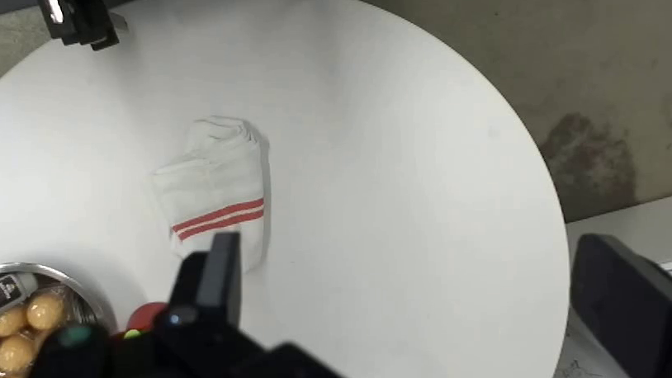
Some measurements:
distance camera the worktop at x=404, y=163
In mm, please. Approximately 797 mm.
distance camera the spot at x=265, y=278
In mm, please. Approximately 804 mm.
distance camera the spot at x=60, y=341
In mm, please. Approximately 101 mm.
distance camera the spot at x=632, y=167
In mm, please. Approximately 1706 mm.
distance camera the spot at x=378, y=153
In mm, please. Approximately 788 mm.
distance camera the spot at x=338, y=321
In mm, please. Approximately 837 mm.
